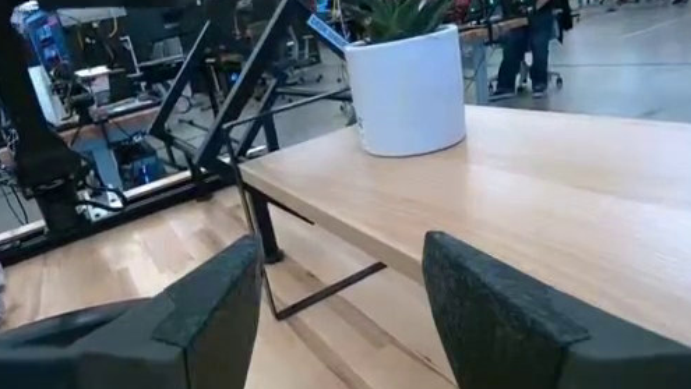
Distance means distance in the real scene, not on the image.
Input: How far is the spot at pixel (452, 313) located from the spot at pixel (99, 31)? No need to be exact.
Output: 3.32 m
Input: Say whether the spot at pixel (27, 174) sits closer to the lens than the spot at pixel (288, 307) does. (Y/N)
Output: N
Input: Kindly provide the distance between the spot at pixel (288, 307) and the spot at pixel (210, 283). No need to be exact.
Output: 0.33 m
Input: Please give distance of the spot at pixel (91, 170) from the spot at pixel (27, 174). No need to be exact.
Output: 0.09 m
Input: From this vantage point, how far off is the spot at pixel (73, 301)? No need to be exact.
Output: 0.48 m
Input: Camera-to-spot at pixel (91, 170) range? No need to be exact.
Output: 0.66 m
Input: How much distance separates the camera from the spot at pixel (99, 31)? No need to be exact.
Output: 2.78 m
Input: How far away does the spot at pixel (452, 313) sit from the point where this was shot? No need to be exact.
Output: 0.09 m
